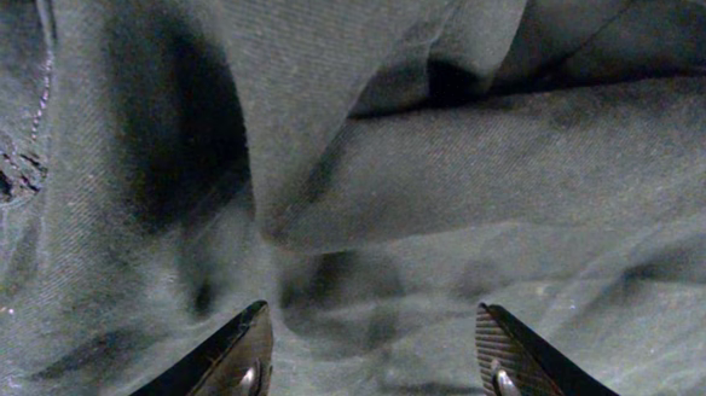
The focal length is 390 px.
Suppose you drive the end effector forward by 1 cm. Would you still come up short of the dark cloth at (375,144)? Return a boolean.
true
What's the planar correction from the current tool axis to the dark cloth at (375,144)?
left: 0.2 cm, up: 3.8 cm
